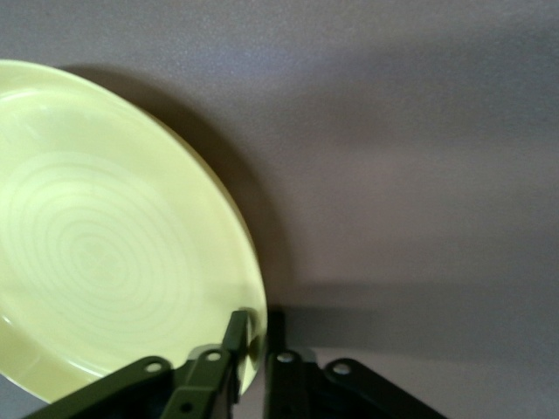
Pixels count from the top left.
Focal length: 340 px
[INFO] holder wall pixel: not visible
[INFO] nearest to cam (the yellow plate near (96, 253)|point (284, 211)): point (284, 211)
